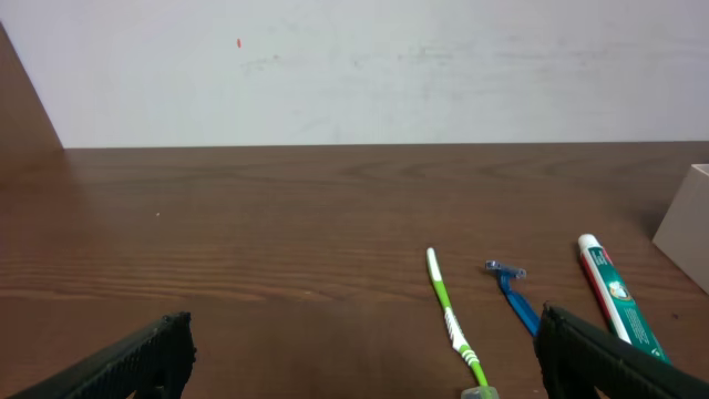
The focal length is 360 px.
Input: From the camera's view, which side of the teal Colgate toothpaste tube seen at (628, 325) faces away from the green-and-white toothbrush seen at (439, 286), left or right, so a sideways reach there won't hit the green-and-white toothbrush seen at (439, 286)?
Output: Right
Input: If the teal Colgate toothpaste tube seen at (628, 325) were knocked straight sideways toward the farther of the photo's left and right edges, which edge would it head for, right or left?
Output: Left
